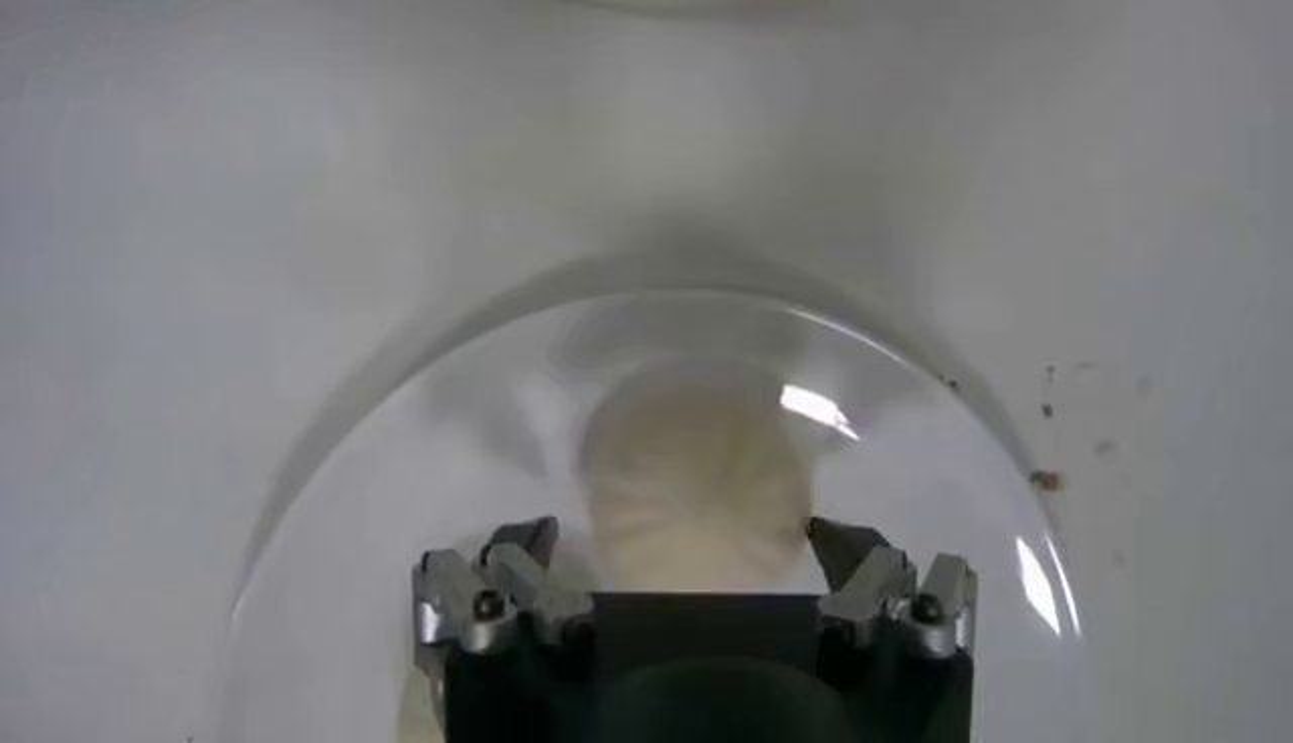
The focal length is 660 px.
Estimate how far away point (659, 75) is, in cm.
25.8
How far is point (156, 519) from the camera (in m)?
0.230
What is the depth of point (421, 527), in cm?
23.4
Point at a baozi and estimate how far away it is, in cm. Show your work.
Location: (698, 485)
Edges: (580, 476), (811, 476)
Size in the image = 811 - 580 = 231 px
Actual size ≈ 8.8 cm
Depth = focal length × actual size / size in the image = 660 × 8.8 / 231 = 25.1 cm
